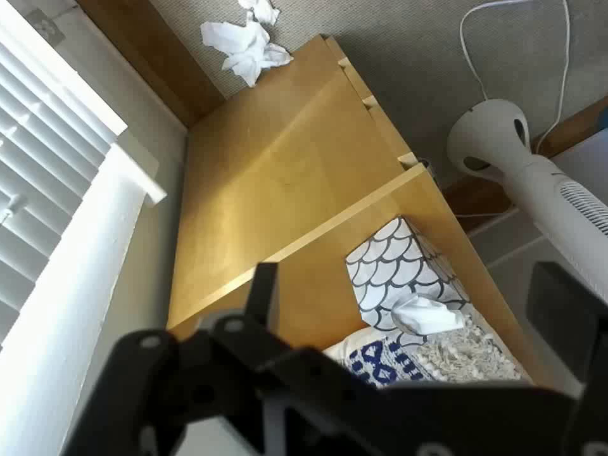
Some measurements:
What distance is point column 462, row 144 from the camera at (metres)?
Roughly 1.454 m.

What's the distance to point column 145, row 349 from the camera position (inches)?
Roughly 4.1 in.

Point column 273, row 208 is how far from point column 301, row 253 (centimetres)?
Just about 14.2 cm.

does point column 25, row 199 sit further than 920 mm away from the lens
no

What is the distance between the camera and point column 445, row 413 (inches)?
I'd say 3.4 in.

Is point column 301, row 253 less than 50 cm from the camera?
no

